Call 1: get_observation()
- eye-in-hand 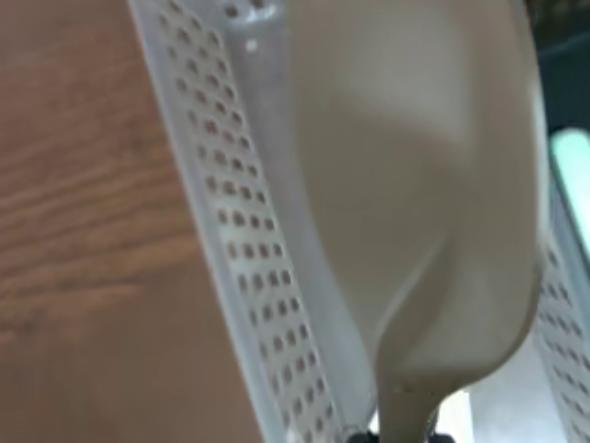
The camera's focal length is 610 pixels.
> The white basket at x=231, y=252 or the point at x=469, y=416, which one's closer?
the white basket at x=231, y=252
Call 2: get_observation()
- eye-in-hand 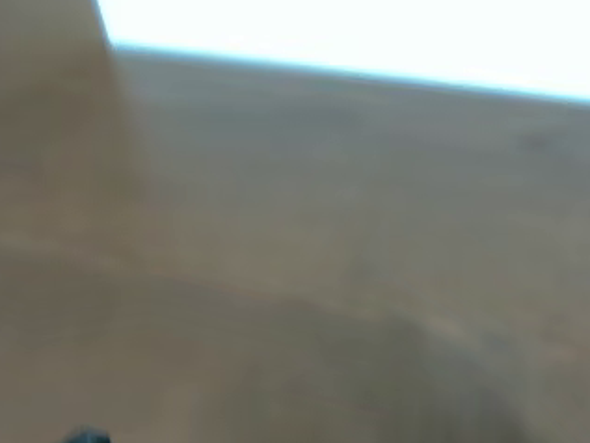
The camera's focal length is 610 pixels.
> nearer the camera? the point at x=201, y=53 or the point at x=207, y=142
the point at x=207, y=142
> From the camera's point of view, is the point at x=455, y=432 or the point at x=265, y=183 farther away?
the point at x=265, y=183
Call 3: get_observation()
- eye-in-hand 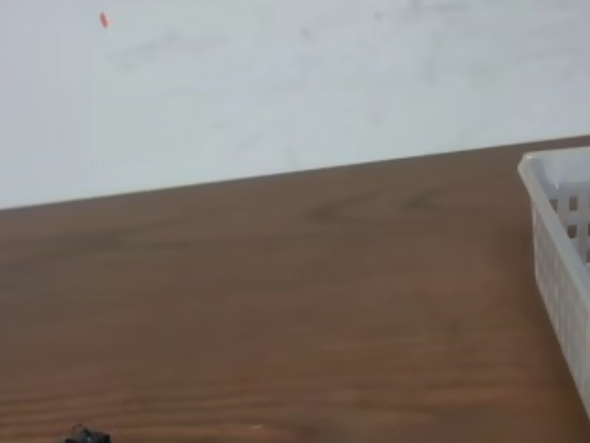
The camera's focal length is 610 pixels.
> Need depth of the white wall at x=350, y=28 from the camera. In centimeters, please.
54.5 cm
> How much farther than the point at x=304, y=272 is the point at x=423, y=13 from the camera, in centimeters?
7.2 cm
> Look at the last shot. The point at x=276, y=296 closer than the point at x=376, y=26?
yes
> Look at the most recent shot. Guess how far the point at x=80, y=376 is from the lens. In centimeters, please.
40.1 cm
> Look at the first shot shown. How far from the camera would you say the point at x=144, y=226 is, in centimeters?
32.8 cm
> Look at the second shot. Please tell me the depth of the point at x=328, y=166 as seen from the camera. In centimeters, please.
53.2 cm
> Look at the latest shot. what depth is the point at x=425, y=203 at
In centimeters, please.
52.5 cm
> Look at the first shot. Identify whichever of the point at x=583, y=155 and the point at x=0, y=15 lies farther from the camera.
the point at x=0, y=15
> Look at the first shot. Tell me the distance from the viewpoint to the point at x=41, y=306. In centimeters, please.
33.7 cm
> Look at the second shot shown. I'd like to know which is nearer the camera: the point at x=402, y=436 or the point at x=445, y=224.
the point at x=402, y=436
